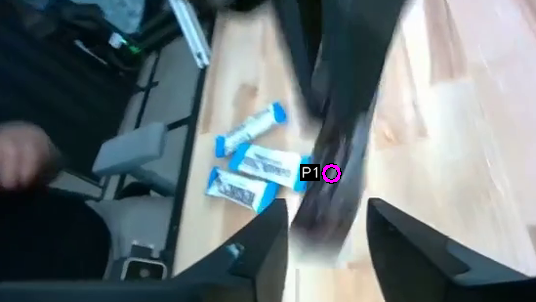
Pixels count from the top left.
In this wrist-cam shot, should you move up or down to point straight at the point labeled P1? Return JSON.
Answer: {"result": "up"}
